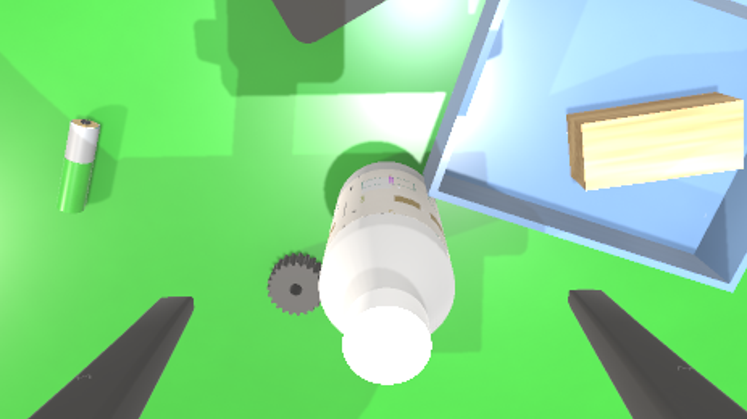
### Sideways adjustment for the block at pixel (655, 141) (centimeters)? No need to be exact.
right 13cm

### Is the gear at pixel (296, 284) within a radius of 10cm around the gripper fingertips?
no

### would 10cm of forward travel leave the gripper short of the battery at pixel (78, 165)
yes

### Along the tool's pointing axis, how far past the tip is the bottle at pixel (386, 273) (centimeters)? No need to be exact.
8cm

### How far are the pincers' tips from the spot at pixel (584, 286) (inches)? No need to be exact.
10in

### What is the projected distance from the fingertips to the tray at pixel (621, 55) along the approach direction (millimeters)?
191mm

